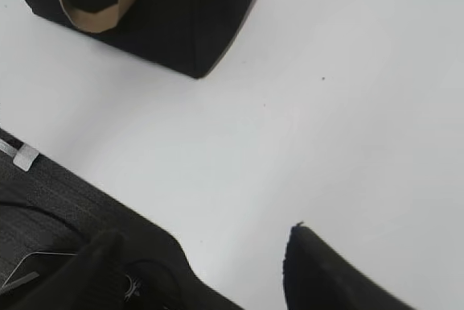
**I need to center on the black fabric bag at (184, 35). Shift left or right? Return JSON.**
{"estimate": "left"}

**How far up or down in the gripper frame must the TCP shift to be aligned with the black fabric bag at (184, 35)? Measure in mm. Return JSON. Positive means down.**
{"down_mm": -41}

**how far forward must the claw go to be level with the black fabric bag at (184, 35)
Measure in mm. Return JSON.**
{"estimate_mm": 302}

